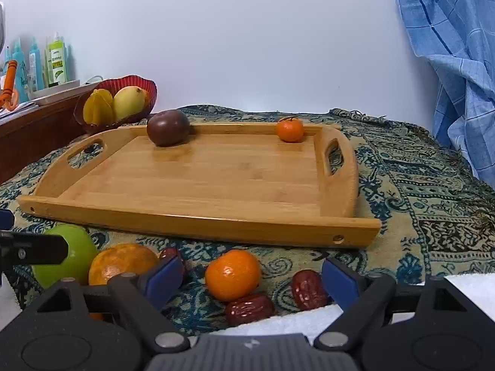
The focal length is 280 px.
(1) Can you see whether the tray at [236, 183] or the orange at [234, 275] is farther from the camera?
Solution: tray
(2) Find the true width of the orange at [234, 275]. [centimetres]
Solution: 3.6
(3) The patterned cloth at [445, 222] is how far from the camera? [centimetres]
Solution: 23.0
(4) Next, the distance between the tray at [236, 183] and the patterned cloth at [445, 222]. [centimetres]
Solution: 21.9
